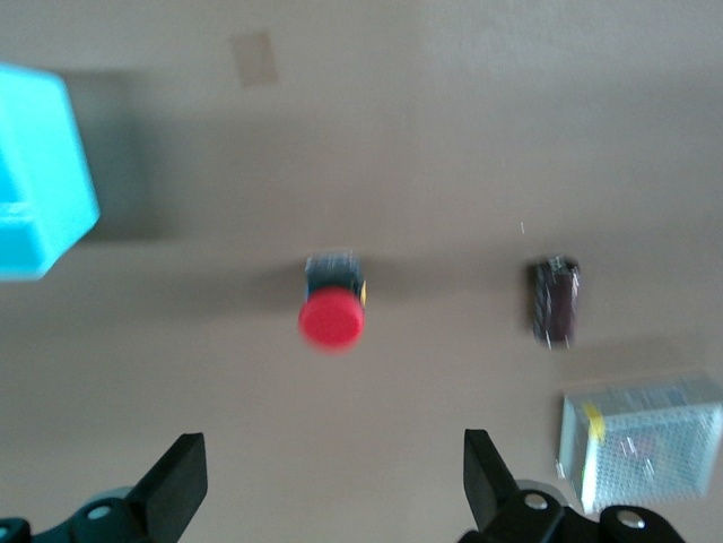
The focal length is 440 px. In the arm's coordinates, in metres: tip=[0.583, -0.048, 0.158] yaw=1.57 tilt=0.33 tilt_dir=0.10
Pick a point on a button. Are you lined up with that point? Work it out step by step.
Button: at (332, 318)
Going straight down, the gripper lands at: (340, 317)
Error right in the image ≈ -0.005 m
Error up in the image ≈ 0.000 m
Image right, in the arm's axes = (cos(yaw), sin(yaw)) = (cos(1.57), sin(1.57)) = (0.001, 1.000)
Image up, in the arm's axes = (-sin(yaw), cos(yaw)) = (-1.000, 0.001)
Move = error right × image right + error up × image up = -0.005 × (0.001, 1.000) + 0.000 × (-1.000, 0.001) = (0.000, -0.005) m
Goal = tip + move = (0.583, -0.048) + (0.000, -0.005) = (0.583, -0.053) m
Distance to move = √(0.000² + (-0.005)²) = 0.005 m
Lined up (within 0.02 m)? 0.005 < 0.02, so yes
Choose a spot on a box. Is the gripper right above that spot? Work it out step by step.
Box: at (40, 170)
Going straight down, the gripper lands at: (340, 317)
Error right in the image ≈ -0.160 m
Error up in the image ≈ 0.084 m
Image right, in the arm's axes = (cos(yaw), sin(yaw)) = (cos(1.57), sin(1.57)) = (0.001, 1.000)
Image up, in the arm's axes = (-sin(yaw), cos(yaw)) = (-1.000, 0.001)
Move = error right × image right + error up × image up = -0.160 × (0.001, 1.000) + 0.084 × (-1.000, 0.001) = (-0.084, -0.160) m
Goal = tip + move = (0.583, -0.048) + (-0.084, -0.160) = (0.499, -0.208) m
Distance to move = √((-0.084)² + (-0.160)²) = 0.181 m
Lined up (within 0.02 m)? 0.181 ≥ 0.02, so no
